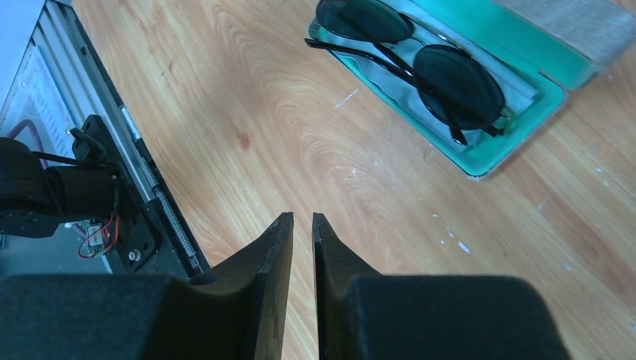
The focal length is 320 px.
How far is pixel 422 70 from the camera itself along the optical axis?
0.640 ft

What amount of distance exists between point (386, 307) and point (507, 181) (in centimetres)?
19.7

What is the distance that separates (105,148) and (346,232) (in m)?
0.324

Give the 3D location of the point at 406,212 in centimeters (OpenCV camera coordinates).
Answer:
(6.4, 2.4, 22.6)

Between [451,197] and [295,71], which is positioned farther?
[295,71]

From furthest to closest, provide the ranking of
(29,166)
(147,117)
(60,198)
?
(147,117)
(60,198)
(29,166)

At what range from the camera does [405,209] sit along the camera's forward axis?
226mm

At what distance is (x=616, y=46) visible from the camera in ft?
0.348

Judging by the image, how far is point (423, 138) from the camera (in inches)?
8.57

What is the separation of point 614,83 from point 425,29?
4.13 inches

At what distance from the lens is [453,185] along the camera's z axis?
0.210m

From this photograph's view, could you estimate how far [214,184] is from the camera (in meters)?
0.316

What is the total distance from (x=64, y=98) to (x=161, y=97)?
0.214m

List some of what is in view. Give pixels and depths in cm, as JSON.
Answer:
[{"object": "cloth", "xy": [519, 81], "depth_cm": 17.8}]

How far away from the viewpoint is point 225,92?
30.4 cm

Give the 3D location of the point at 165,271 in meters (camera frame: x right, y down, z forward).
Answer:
(-0.167, 0.104, 0.358)

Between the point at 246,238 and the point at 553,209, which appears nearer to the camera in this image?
the point at 553,209

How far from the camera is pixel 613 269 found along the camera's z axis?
0.172 metres
